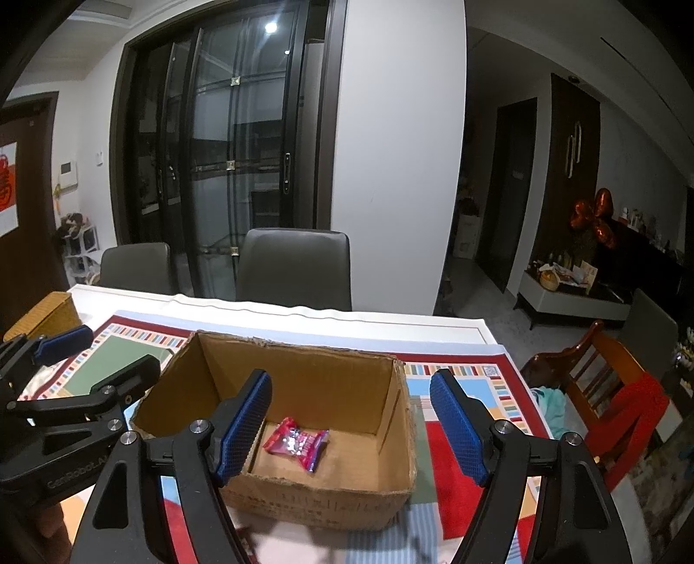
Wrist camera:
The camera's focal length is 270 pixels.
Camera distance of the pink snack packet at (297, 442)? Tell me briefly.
I'd say 28.5 cm.
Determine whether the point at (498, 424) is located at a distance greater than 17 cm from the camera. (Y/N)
N
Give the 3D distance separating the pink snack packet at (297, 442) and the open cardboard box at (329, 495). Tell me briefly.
16.1 cm or so.
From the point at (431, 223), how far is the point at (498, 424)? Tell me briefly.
About 125.7 cm apart.
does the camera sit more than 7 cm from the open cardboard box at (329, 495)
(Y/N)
Y
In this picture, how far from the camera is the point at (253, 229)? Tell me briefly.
It's roughly 85.7 cm from the lens.
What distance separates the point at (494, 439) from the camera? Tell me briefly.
The point at (494, 439) sits about 7.4 cm away.
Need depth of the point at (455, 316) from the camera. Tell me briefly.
Around 202.8 cm.
